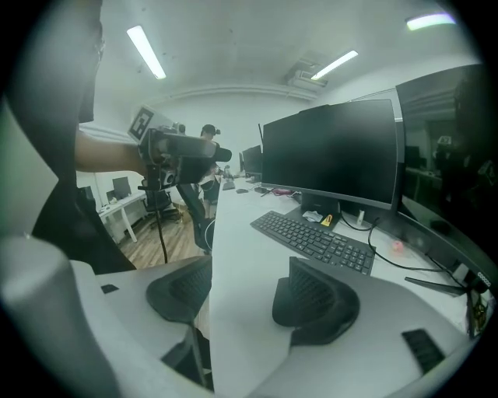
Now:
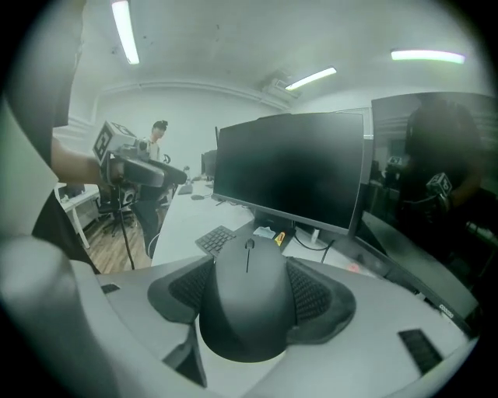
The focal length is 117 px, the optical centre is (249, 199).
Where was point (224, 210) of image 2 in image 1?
[269, 199]
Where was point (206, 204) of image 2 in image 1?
[251, 196]
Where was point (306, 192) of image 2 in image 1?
[351, 172]
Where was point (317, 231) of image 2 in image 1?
[362, 213]
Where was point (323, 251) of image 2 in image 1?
[368, 231]
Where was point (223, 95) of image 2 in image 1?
[250, 94]
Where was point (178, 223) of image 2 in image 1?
[230, 211]
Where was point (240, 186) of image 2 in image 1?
[288, 173]
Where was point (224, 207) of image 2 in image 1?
[269, 197]
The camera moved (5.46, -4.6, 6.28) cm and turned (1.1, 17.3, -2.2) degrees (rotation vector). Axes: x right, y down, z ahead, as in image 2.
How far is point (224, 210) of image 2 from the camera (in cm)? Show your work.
Match in image 1: (269, 199)
Lens distortion: small
Without the rotation = (269, 199) rotated by (-1.1, -17.3, 2.2) degrees = (233, 201)
Shift in x = 233 - 224 = 9 px, too small to triangulate
Depth by eye ≈ 71.8 cm
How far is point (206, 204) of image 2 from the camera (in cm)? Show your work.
Match in image 1: (251, 196)
Lens distortion: small
Without the rotation = (251, 196) rotated by (-1.1, -17.3, 2.2) degrees = (215, 198)
Shift in x = 215 - 206 = 9 px, too small to triangulate
Depth by eye ≈ 79.4 cm
